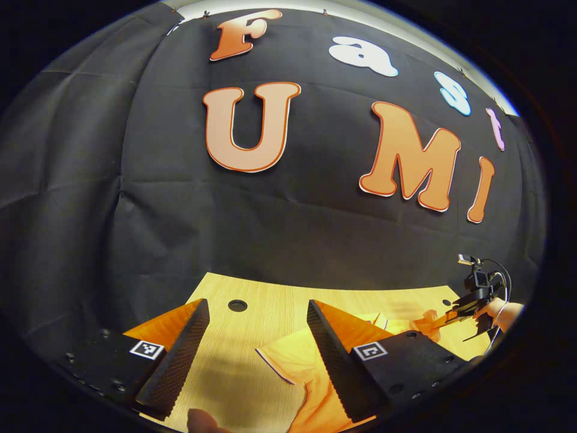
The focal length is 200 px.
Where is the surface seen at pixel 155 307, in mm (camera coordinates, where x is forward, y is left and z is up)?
(540, 508, -412)

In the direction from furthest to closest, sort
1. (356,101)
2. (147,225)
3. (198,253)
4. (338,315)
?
(198,253)
(147,225)
(356,101)
(338,315)

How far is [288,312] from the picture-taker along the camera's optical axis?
49.3cm

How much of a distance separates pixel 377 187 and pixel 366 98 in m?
0.31

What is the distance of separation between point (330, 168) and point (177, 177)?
1.516 ft

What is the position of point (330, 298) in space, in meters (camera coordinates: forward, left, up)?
(0.587, -0.150, -0.310)

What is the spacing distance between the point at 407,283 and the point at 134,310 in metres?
1.13

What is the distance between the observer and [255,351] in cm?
32.7

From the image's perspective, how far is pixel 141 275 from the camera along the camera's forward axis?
0.51 meters

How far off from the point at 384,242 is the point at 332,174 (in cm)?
31.7

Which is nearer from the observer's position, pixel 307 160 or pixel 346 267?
pixel 307 160

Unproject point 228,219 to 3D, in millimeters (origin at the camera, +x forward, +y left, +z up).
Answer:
(585, 188, -9)

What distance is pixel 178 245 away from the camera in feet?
1.87

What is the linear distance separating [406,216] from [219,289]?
650 mm

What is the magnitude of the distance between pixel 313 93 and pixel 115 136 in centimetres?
60.2

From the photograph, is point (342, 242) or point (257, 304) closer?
point (257, 304)

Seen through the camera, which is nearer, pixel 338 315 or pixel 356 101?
pixel 338 315

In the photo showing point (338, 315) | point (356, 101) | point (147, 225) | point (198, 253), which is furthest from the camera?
point (198, 253)

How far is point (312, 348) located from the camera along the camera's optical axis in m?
0.36

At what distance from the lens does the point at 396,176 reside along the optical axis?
1.645 ft

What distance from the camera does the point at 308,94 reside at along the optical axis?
0.44 meters

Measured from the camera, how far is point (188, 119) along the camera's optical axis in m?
0.48

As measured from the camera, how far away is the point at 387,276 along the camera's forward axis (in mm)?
642
